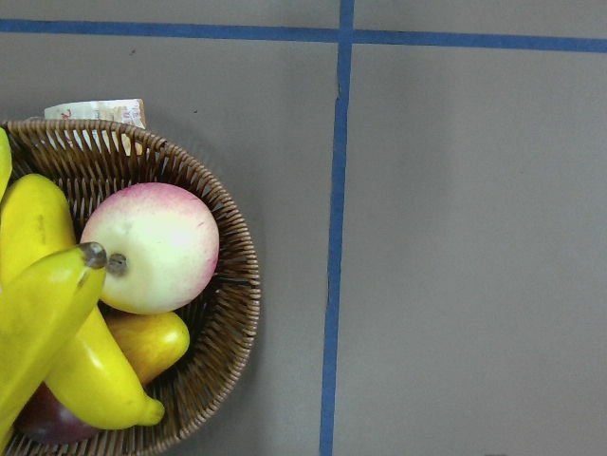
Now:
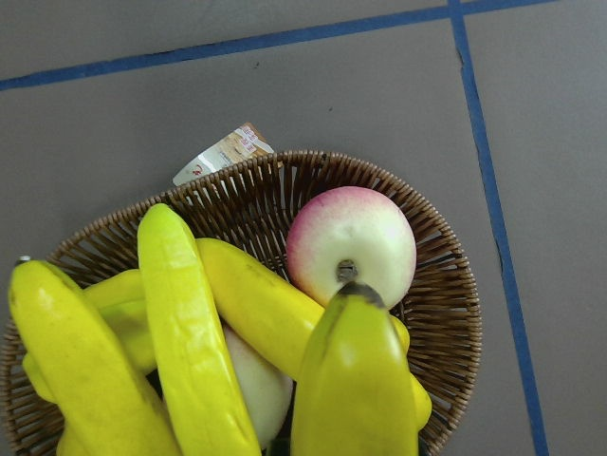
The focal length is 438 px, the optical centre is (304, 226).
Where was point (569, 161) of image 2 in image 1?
[422, 215]
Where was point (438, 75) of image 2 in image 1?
[309, 99]
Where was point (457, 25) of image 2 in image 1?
[343, 51]
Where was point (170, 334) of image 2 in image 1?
out of view
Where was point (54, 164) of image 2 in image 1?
out of view
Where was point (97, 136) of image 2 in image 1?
out of view
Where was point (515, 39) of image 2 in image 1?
[398, 78]
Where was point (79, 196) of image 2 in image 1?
out of view
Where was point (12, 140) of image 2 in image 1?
out of view
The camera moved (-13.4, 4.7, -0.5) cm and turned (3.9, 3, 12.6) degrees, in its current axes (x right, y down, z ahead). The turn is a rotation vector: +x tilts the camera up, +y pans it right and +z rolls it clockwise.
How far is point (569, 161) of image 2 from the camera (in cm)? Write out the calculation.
Match in image 1: (422, 215)
Lens distortion: small
Corrected for the turn = (422, 215) rotated by (-3.9, -3, -12.6) degrees = (396, 222)
Shift in x = 396 - 569 = -173 px
Pixels from centre = 396 - 304 = 92 px
Depth = (focal length · move right - pixels from centre · move ahead) / shift = (438 · (-13.4) - 92 · (-0.5)) / (-173) = (-5869.2 - (-46)) / (-173) = -5823.2 / (-173) = 33.7 cm
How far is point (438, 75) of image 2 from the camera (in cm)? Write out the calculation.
Match in image 1: (309, 99)
Lens distortion: small
Corrected for the turn = (309, 99) rotated by (-3.9, -3, -12.6) degrees = (262, 135)
Shift in x = 262 - 438 = -176 px
Pixels from centre = 262 - 304 = -42 px
Depth = (focal length · move right - pixels from centre · move ahead) / shift = (438 · (-13.4) - (-42) · (-0.5)) / (-176) = (-5869.2 - 21) / (-176) = -5890.2 / (-176) = 33.5 cm
